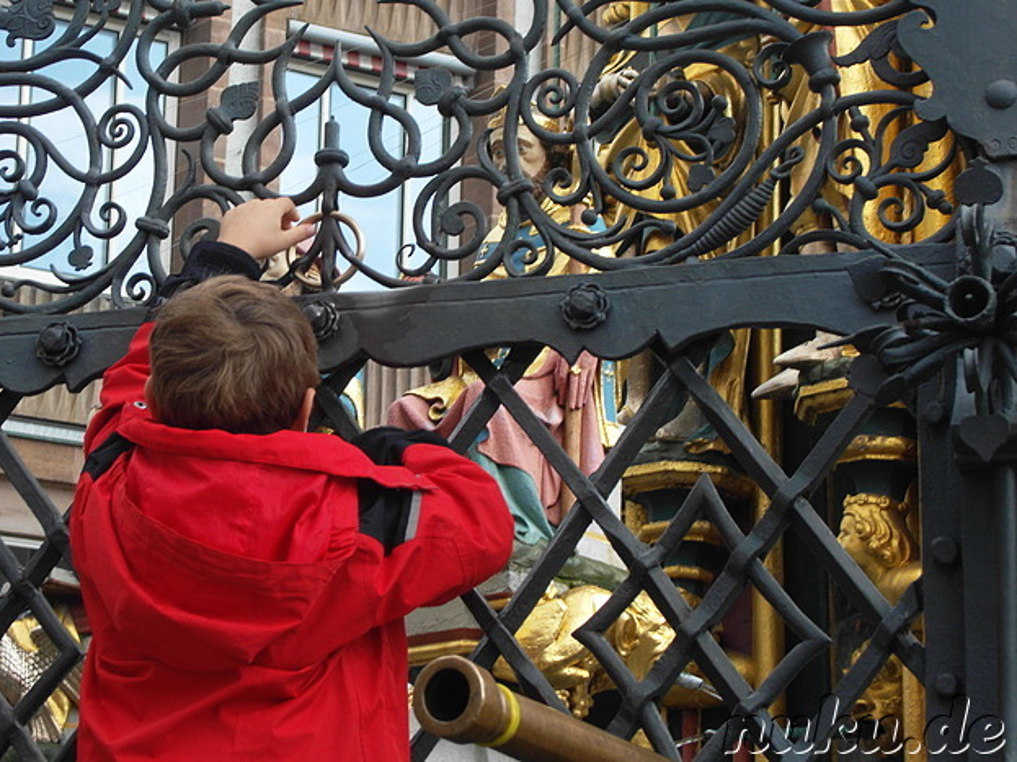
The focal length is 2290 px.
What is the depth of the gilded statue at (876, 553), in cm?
608.2
